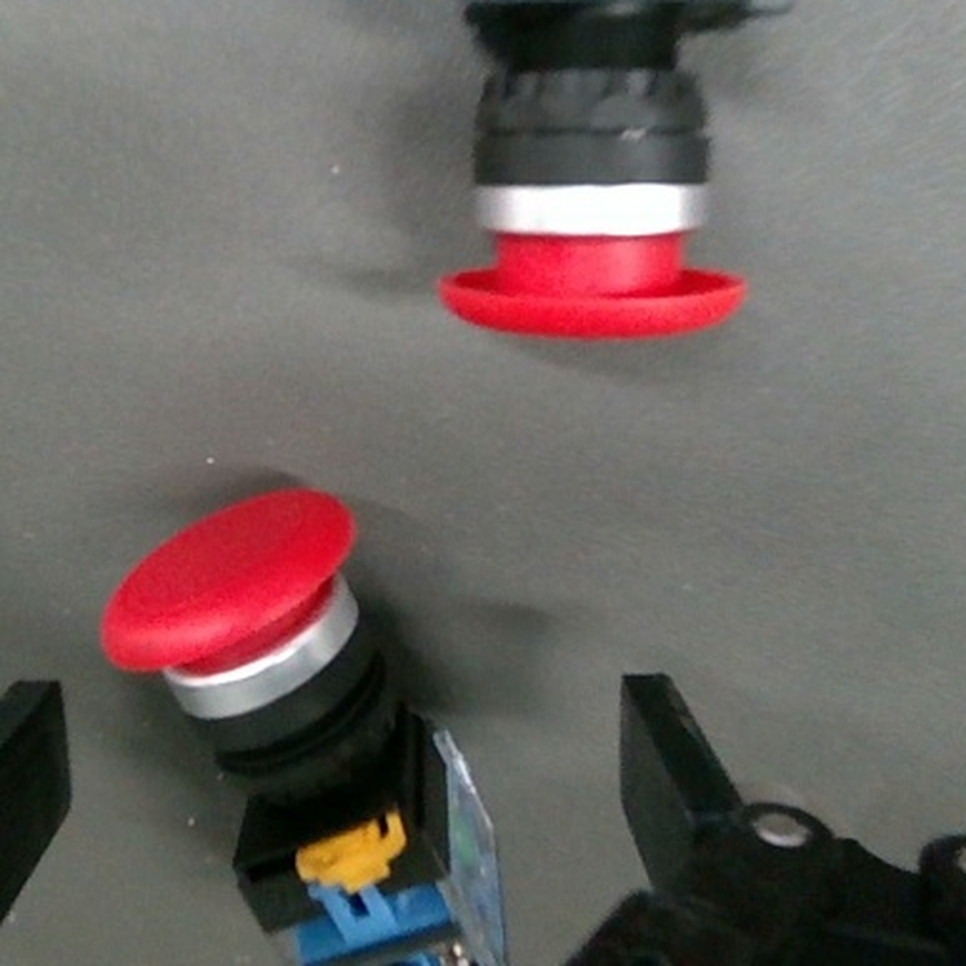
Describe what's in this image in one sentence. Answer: Two red mushroom-head push buttons with silver collars and black bodies lie on a grey surface, with black gripper fingers at the lower edges.
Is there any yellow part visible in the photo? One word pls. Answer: Yes
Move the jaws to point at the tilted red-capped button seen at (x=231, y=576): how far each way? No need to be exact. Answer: Just 1 cm left and 4 cm up.
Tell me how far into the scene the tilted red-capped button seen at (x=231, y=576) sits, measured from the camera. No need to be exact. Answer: 13 cm from the camera.
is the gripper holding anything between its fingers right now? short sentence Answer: No, the gripper isn't holding anything.
